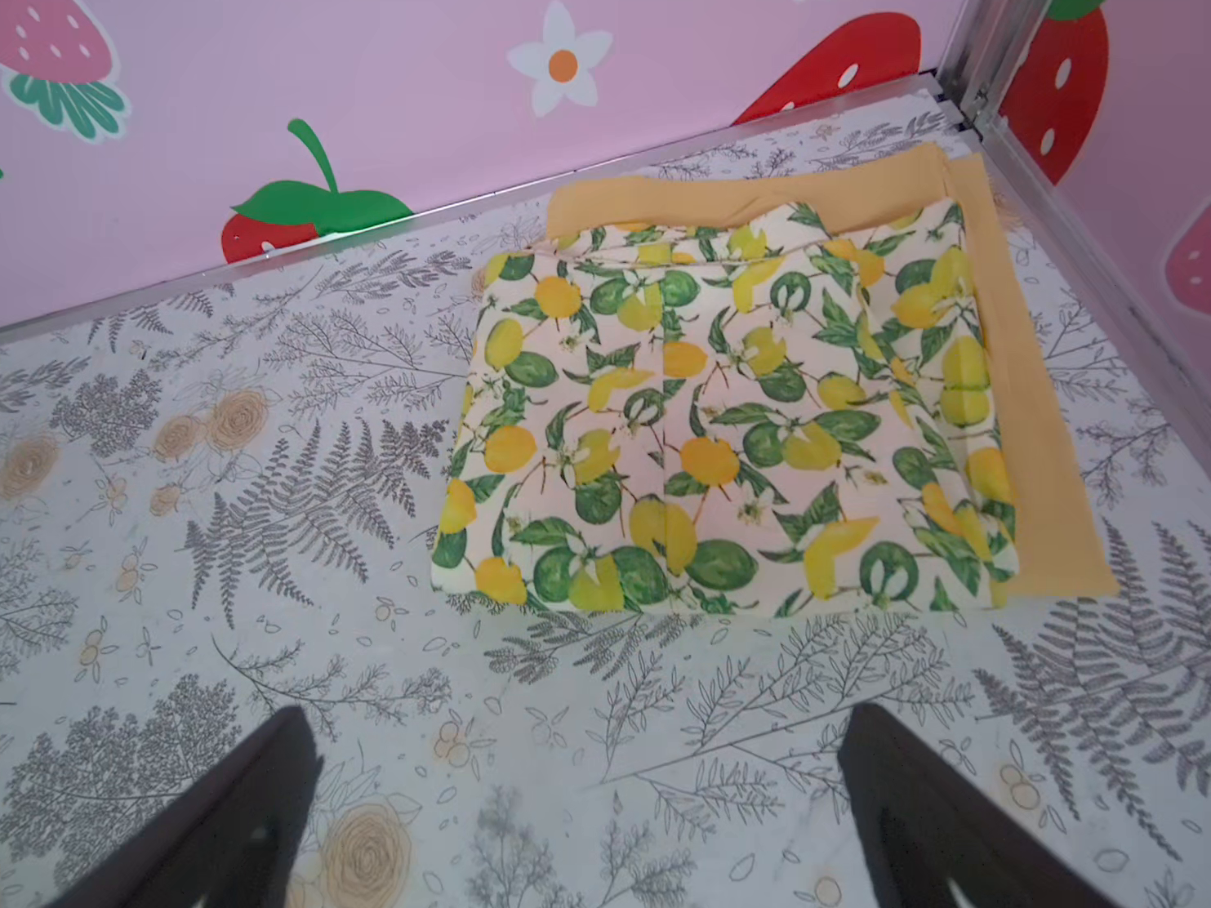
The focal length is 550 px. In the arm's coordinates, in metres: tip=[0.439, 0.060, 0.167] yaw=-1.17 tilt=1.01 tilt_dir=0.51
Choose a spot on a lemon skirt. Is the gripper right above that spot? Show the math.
Lemon skirt: at (729, 425)
Going straight down, the gripper lands at: (644, 764)
Error right in the picture ≈ 0.046 m
Error up in the picture ≈ 0.117 m
Picture right, in the arm's axes = (cos(yaw), sin(yaw)) = (cos(-1.17), sin(-1.17)) = (0.390, -0.921)
Picture up, in the arm's axes = (-sin(yaw), cos(yaw)) = (0.921, 0.390)
Move = error right * picture right + error up * picture up = 0.046 * (0.390, -0.921) + 0.117 * (0.921, 0.390) = (0.126, 0.003) m
New position = tip + move = (0.439, 0.060) + (0.126, 0.003) = (0.565, 0.063) m
Length of the move = sqrt(0.126^2 + 0.003^2) = 0.126 m
Lined up (within 0.02 m)? 0.126 >= 0.02, so no
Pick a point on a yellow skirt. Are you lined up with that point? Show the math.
Yellow skirt: at (1048, 456)
Going straight down, the gripper lands at: (644, 764)
Error right in the picture ≈ 0.186 m
Error up in the picture ≈ 0.110 m
Picture right, in the arm's axes = (cos(yaw), sin(yaw)) = (cos(-1.17), sin(-1.17)) = (0.390, -0.921)
Picture up, in the arm's axes = (-sin(yaw), cos(yaw)) = (0.921, 0.390)
Move = error right * picture right + error up * picture up = 0.186 * (0.390, -0.921) + 0.110 * (0.921, 0.390) = (0.174, -0.128) m
New position = tip + move = (0.439, 0.060) + (0.174, -0.128) = (0.613, -0.068) m
Length of the move = sqrt(0.174^2 + (-0.128)^2) = 0.216 m
Lined up (within 0.02 m)? 0.216 >= 0.02, so no
